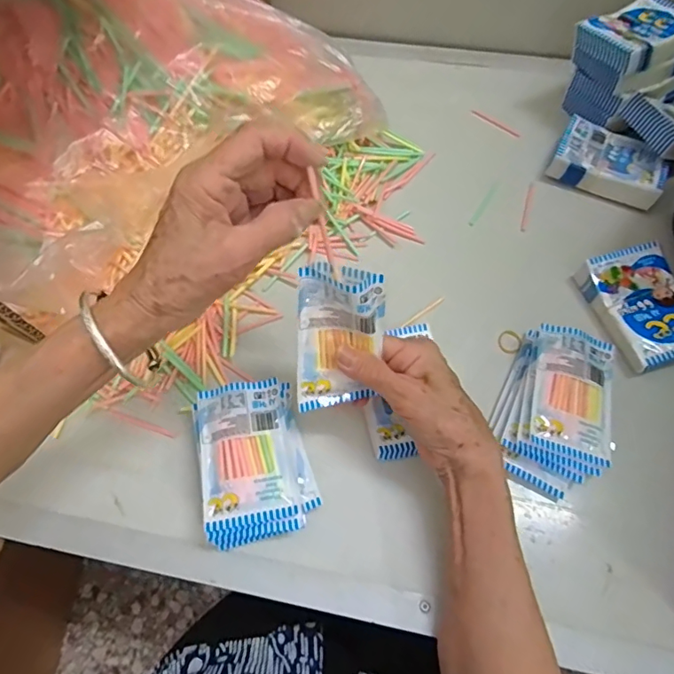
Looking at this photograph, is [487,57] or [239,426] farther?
[487,57]

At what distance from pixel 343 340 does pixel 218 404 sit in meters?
0.115

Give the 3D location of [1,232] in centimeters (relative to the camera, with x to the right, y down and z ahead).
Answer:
(-26.8, -8.3, 39.7)

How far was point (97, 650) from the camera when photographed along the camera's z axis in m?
0.892

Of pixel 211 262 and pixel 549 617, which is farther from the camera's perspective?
pixel 549 617

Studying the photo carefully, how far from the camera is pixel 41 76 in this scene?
0.453 metres

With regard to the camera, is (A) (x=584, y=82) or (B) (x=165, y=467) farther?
(A) (x=584, y=82)

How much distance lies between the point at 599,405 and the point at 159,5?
54.1cm

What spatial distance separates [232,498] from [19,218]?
289mm

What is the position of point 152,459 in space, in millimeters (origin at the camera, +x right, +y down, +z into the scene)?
(-152, 101, 408)

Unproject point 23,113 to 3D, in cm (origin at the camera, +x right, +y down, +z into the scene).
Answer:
(-27.9, -19.8, 44.2)

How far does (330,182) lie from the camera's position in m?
0.501

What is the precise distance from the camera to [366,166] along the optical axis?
0.516 m

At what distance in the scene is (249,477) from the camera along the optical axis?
355 millimetres

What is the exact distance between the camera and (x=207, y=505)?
34.8 centimetres

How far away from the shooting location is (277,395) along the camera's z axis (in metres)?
0.389

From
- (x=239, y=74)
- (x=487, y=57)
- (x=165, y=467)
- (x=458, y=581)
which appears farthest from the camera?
(x=487, y=57)

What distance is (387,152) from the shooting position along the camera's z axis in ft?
1.751

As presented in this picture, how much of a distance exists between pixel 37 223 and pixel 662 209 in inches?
22.67

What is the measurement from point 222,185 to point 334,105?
269 millimetres

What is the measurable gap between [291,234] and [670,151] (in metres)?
0.417

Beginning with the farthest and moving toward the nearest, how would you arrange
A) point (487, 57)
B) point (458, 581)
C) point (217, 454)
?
point (487, 57)
point (217, 454)
point (458, 581)

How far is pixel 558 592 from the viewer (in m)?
0.356
